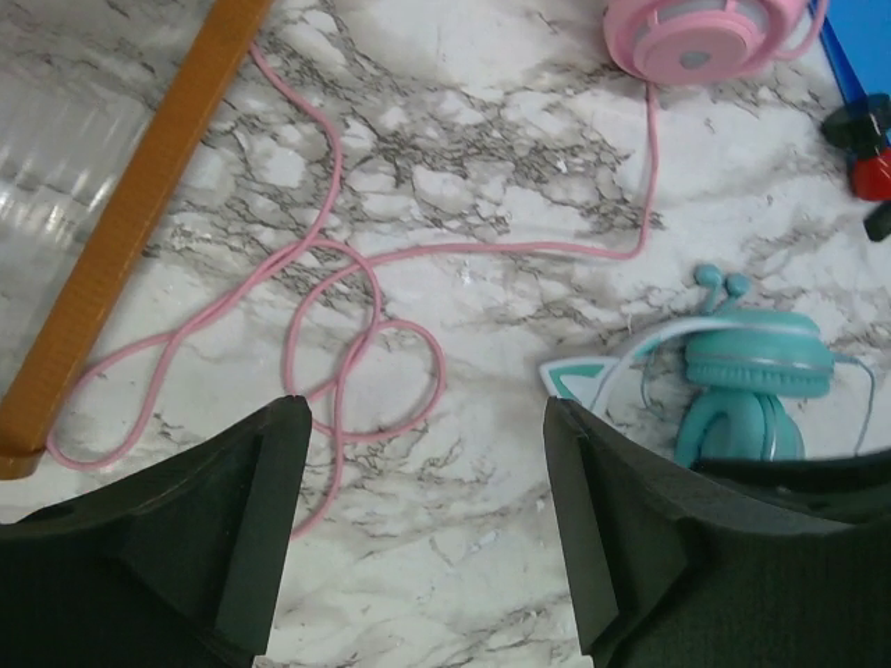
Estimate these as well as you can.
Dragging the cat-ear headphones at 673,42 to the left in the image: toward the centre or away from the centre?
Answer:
toward the centre
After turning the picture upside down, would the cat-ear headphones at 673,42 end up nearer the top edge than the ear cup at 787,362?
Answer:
no
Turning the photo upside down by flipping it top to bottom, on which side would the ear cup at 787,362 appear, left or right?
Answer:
right
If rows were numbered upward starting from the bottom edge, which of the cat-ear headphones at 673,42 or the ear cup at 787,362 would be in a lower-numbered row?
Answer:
the ear cup
